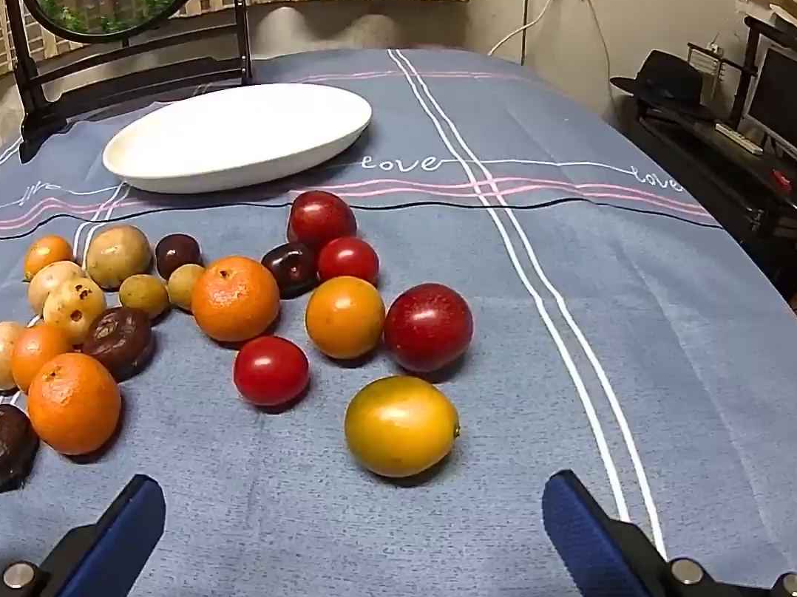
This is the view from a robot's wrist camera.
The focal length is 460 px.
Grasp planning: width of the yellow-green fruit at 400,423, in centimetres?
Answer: about 3.8 centimetres
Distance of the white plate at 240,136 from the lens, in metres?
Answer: about 0.414 metres
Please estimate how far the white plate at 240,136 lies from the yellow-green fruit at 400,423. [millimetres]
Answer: about 377 millimetres
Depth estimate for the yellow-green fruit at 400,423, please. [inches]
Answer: about 6.1 inches
